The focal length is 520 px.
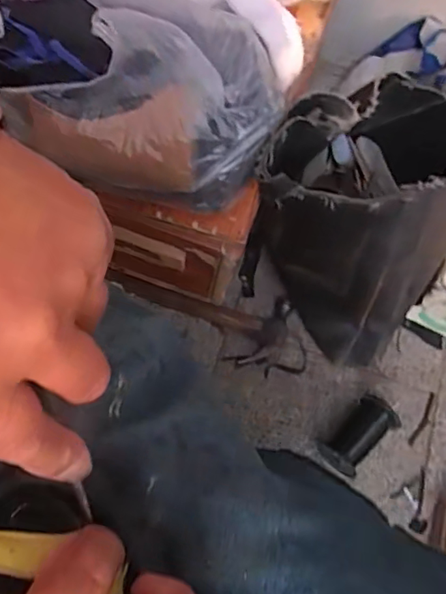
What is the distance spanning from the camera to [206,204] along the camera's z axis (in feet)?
1.721

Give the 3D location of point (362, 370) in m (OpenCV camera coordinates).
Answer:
(0.187, 0.100, 0.709)

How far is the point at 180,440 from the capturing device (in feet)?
0.812

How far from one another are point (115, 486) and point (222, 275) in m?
0.392

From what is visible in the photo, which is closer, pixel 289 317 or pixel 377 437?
pixel 377 437

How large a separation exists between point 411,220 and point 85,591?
0.449 meters

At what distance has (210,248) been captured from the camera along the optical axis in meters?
0.564

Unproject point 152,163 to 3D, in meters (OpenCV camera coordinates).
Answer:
(-0.066, -0.121, 0.473)

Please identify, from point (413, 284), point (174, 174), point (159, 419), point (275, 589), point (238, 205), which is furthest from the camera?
point (413, 284)

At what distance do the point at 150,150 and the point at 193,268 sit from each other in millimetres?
176

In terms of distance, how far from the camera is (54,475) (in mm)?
190

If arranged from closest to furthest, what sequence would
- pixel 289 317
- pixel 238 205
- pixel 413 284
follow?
1. pixel 238 205
2. pixel 413 284
3. pixel 289 317

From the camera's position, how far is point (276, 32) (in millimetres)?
552

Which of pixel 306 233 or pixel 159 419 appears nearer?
pixel 159 419

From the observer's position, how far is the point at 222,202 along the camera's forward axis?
20.63 inches

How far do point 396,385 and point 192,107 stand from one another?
0.460 meters

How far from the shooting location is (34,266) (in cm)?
14.9

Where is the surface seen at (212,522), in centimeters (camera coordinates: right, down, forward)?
(-0.5, 10.0, 22.6)

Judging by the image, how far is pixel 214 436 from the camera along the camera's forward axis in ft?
0.834

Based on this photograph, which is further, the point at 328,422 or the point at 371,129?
the point at 371,129

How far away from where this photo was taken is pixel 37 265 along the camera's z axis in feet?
0.491

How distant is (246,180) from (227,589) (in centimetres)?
39.5
